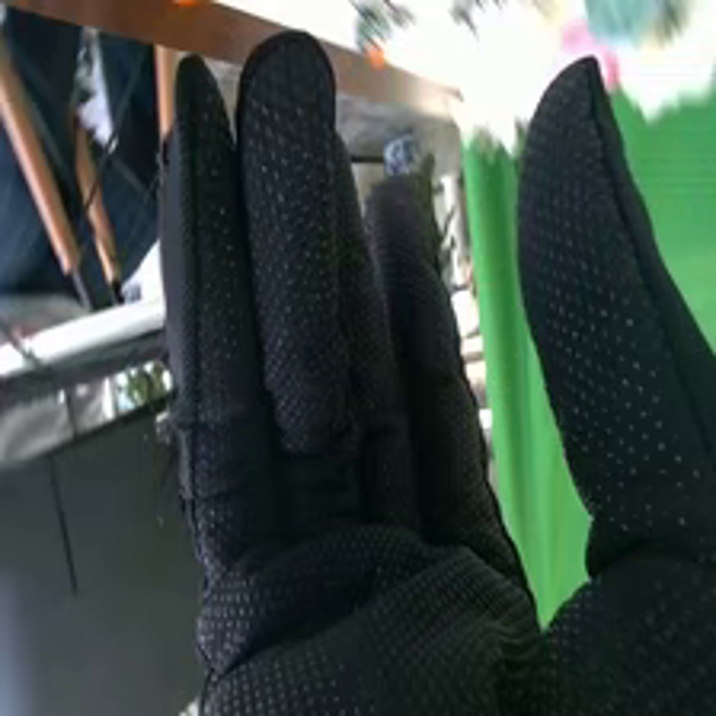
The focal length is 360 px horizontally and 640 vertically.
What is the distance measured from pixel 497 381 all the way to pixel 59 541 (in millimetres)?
1326

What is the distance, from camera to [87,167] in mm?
728

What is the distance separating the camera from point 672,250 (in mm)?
940

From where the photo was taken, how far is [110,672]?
0.663m

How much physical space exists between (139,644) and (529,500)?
50.37 inches

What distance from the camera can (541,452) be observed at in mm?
1335

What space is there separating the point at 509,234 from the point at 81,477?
134.5 centimetres

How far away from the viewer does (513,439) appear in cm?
139.2

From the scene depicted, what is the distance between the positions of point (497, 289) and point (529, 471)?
1.349 ft

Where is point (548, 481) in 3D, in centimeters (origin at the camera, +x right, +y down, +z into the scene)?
(68.8, 26.1, 132.6)

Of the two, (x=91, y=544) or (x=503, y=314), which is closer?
(x=91, y=544)

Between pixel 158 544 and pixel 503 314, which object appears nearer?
pixel 158 544

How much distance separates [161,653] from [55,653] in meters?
0.167

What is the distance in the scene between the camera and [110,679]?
662 millimetres

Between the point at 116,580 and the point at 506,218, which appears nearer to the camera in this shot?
the point at 116,580

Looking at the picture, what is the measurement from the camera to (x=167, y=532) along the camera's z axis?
0.760m

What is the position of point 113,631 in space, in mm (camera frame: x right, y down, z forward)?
(-469, 293, 676)

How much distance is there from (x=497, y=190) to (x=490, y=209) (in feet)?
0.148

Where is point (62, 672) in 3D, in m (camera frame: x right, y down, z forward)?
(-0.520, 0.311, 0.623)

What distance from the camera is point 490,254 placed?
4.507ft

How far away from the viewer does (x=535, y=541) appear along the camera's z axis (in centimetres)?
138.0
